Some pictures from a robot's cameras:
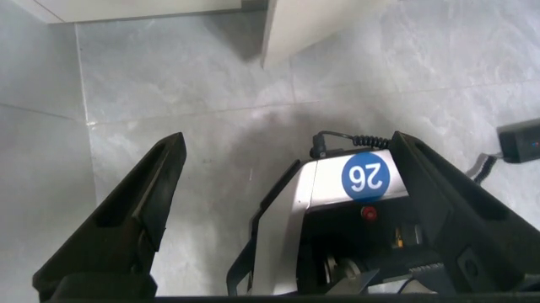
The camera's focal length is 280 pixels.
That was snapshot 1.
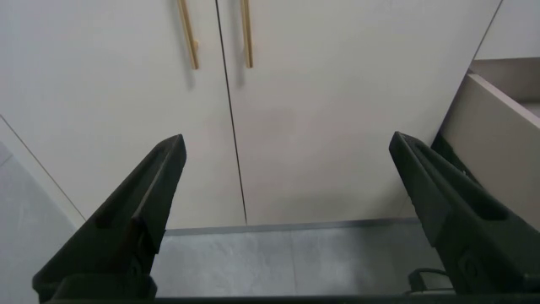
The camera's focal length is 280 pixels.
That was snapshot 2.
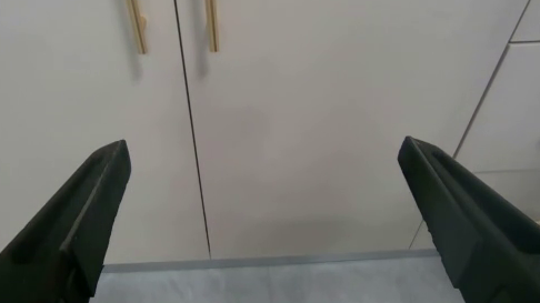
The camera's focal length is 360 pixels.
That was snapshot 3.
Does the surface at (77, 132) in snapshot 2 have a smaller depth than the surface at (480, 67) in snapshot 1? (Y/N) Y
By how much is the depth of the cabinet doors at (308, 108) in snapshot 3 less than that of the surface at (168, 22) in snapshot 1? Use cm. 22.8
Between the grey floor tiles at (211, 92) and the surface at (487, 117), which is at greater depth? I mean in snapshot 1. surface at (487, 117)
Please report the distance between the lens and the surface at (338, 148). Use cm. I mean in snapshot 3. 51.9
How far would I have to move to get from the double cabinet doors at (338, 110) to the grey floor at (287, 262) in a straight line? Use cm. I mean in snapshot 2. 44.8
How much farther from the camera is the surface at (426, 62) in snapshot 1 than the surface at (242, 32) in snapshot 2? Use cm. 42.0
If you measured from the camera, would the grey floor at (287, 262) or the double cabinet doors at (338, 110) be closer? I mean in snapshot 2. double cabinet doors
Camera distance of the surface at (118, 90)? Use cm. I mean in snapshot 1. 70.7
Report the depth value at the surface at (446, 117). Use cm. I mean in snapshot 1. 82.2
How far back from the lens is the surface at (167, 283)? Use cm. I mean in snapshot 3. 73.5
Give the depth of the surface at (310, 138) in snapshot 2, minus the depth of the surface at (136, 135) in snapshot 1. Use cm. -21.5
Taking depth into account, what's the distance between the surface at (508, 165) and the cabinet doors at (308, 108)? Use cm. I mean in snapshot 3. 34.4
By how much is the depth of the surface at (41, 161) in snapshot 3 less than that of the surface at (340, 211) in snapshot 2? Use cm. 17.1
